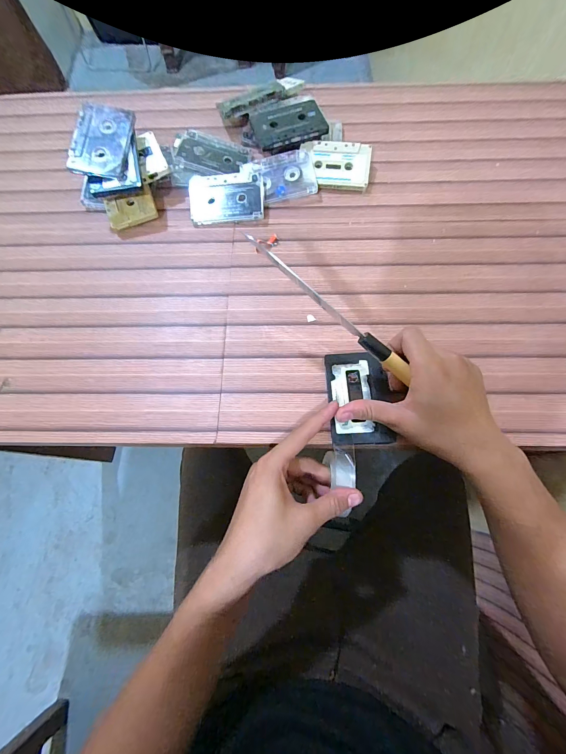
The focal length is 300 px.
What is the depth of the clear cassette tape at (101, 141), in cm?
38.8
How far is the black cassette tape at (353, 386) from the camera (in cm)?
31.9
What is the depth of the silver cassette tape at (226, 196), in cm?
41.9
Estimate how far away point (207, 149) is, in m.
0.429
